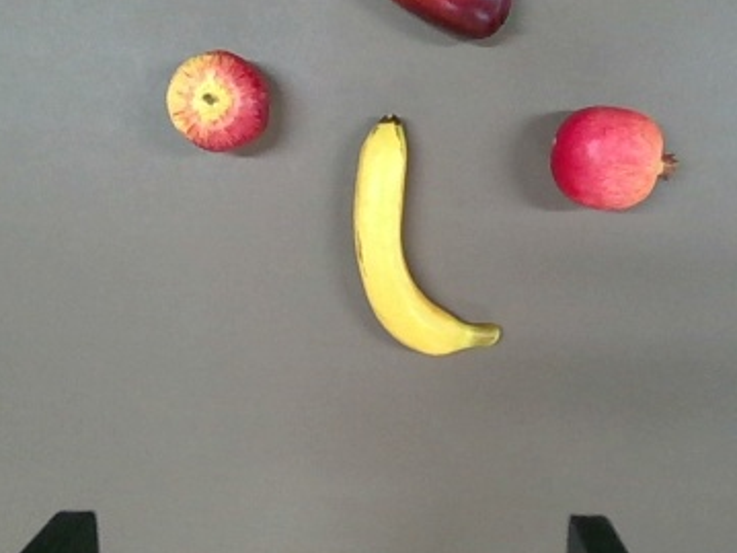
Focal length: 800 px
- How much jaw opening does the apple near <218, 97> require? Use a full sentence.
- The apple near <218, 97> has a width of 69 mm.
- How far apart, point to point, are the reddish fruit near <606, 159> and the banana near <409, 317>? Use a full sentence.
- Measured point to point, the reddish fruit near <606, 159> and the banana near <409, 317> are 182 mm apart.
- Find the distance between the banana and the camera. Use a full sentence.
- The camera sees the banana at a depth of 599 mm.
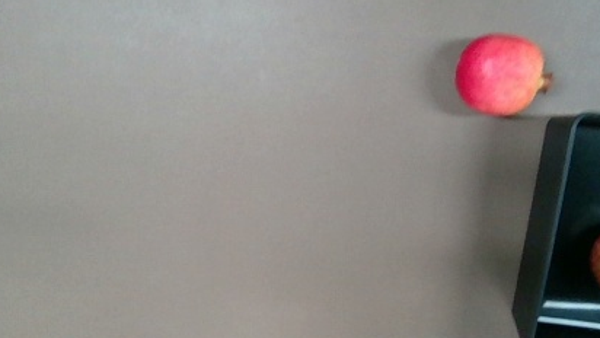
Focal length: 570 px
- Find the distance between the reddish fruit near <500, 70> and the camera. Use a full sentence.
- The camera sees the reddish fruit near <500, 70> at a depth of 496 mm.
